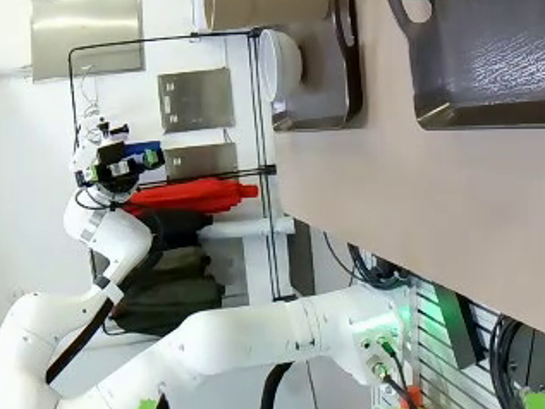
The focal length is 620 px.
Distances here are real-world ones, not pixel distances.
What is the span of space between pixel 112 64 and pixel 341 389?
8.575 ft

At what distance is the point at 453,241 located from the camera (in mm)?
574

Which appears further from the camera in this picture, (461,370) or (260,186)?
(260,186)

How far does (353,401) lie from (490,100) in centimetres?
346.3

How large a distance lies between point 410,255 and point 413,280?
0.350 metres

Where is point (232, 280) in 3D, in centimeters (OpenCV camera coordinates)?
(-28.3, 53.7, 437.6)

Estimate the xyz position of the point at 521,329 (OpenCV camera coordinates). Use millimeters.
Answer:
(294, 146, 686)

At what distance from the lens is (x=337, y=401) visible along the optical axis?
401.1 cm

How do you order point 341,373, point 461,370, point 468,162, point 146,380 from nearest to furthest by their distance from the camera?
point 468,162, point 461,370, point 146,380, point 341,373

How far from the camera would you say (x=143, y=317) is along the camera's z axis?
13.260 ft

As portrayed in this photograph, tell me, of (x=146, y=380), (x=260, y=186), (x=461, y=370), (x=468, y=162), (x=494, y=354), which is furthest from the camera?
(x=260, y=186)

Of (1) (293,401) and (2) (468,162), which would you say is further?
(1) (293,401)

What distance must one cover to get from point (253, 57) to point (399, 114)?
3776 mm

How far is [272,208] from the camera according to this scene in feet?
14.293

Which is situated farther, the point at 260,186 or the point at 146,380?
the point at 260,186

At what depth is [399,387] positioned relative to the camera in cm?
98.5

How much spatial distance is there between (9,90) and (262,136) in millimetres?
1772

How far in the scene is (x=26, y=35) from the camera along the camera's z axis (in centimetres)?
390.9

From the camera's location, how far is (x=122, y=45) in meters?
4.048

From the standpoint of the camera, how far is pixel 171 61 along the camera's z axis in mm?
4125

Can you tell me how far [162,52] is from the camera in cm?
411.0

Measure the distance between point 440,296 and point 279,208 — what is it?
3498mm

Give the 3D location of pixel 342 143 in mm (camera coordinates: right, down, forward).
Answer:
(95, -83, 841)
